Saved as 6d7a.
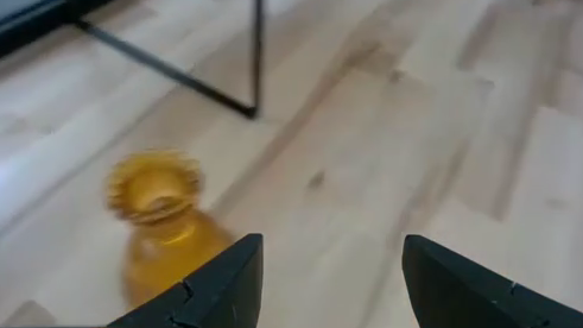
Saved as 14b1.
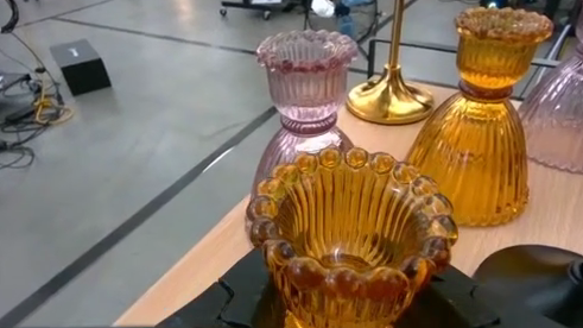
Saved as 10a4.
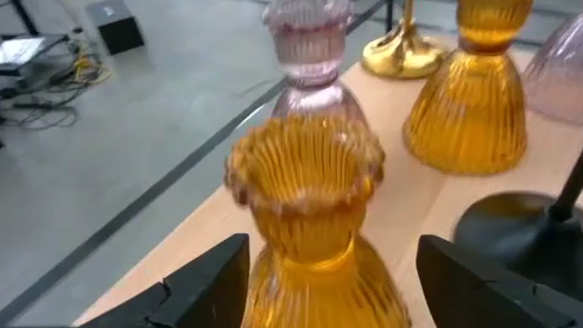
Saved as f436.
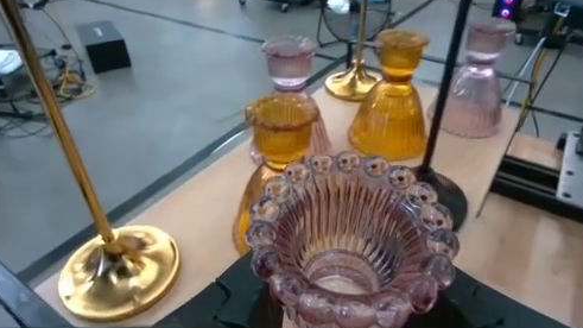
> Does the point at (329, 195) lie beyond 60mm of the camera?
yes
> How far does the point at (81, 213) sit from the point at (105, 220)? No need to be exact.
1727mm
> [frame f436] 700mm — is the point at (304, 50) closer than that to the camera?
yes
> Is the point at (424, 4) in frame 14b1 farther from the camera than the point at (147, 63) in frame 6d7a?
yes
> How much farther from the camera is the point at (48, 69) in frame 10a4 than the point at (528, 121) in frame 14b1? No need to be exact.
2497mm
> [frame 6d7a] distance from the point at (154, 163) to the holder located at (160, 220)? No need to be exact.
24mm
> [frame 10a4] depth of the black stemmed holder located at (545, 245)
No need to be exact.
147mm
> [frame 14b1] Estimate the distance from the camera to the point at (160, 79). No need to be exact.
2888mm
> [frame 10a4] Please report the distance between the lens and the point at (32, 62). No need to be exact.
2598mm
